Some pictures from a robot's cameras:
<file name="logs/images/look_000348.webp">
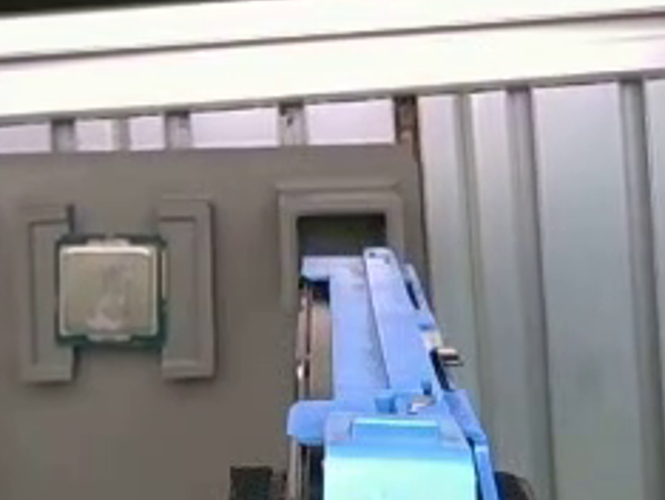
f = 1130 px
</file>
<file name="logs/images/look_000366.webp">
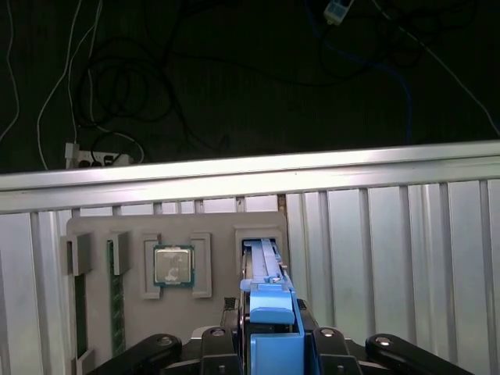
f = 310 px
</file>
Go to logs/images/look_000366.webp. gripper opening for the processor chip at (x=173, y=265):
3.5 centimetres.
